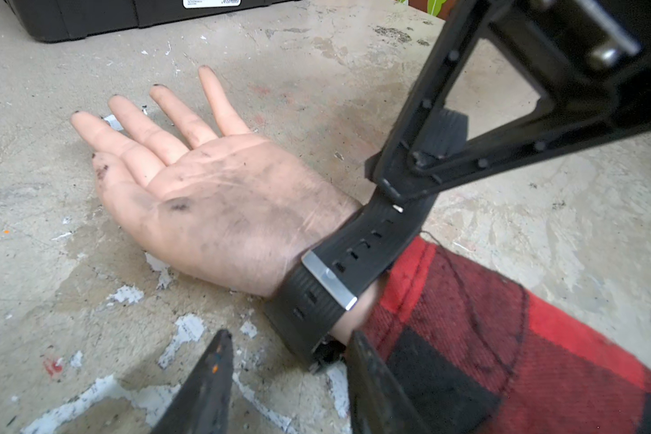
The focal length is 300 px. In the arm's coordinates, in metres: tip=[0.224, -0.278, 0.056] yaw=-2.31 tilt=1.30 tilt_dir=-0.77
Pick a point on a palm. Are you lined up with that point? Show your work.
Palm: pixel (225, 206)
Where the gripper would land if lowered vertically: (278, 395)
Gap right in the picture ≈ -0.028 m
Gap up in the picture ≈ 0.047 m
Picture right, in the arm's axes = (cos(yaw), sin(yaw)) = (cos(-2.31), sin(-2.31)) = (-0.674, -0.739)
Picture up, in the arm's axes = (-sin(yaw), cos(yaw)) = (0.739, -0.674)
Move = gap right * picture right + gap up * picture up = -0.028 * (-0.674, -0.739) + 0.047 * (0.739, -0.674) = (0.054, -0.011) m
New position = tip + move = (0.224, -0.278) + (0.054, -0.011) = (0.278, -0.289) m
Length of the move = sqrt(0.054^2 + (-0.011)^2) = 0.055 m
Lined up (within 0.02 m)? 0.055 >= 0.02, so no
